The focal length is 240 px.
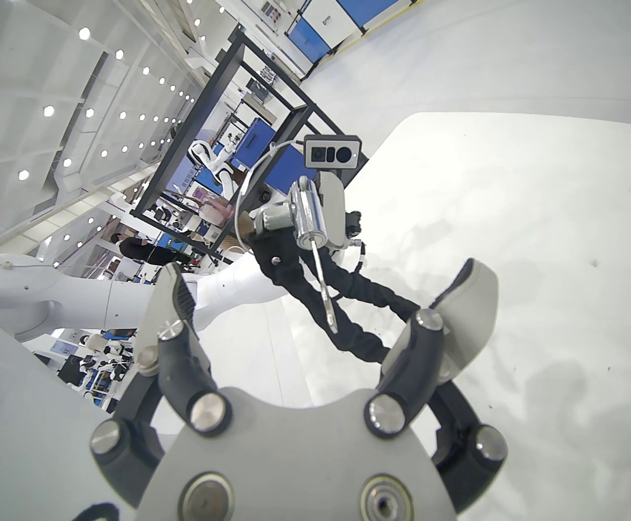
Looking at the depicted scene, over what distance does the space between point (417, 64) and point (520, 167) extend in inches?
105.56

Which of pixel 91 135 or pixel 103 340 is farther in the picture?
pixel 91 135

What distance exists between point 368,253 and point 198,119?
89.4 centimetres

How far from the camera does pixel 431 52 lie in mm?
2128

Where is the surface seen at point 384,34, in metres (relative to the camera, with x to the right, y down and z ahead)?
(1.270, -3.346, 3.424)

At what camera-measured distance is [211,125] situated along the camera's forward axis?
483.0 centimetres

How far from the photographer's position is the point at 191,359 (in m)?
0.07

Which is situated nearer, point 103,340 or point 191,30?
point 103,340

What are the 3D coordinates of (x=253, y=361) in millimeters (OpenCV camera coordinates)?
(-402, 877, 1863)

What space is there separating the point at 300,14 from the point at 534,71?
5.26 meters

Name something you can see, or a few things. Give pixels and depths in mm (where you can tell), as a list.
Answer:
- shiny chrome lock (308,217): 138 mm
- thin flat metal key (322,287)

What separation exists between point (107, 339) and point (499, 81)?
19.587ft

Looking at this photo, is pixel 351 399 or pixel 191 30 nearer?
pixel 351 399

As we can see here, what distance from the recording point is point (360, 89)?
10.266 feet

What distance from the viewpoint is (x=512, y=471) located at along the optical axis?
191 millimetres

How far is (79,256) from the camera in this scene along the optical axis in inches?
200.53

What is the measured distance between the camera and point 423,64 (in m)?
2.12

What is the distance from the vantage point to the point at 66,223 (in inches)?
185.28
